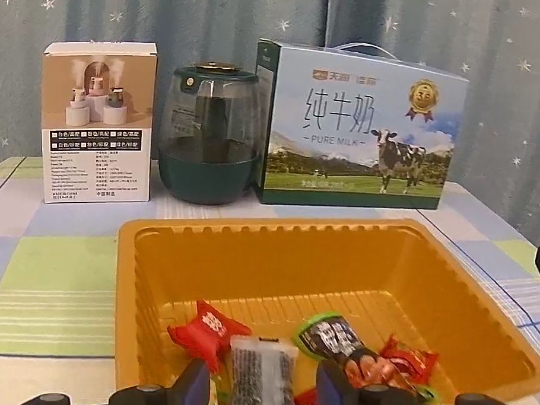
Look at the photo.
Swinging the camera right or left: which one points it more at the blue milk carton box at 360,130?

Right.

To slide the blue milk carton box at 360,130 to the horizontal centre of the photo, which way should it move, right or left?

Left.

In 'the dark green jar is ___ the camera than the red candy at 205,336', which phrase, closer to or farther from, would make the sentence right?

Farther from.

If the camera were focused on the dark green jar, would switching to the red candy at 205,336 mean focusing farther away?

No.

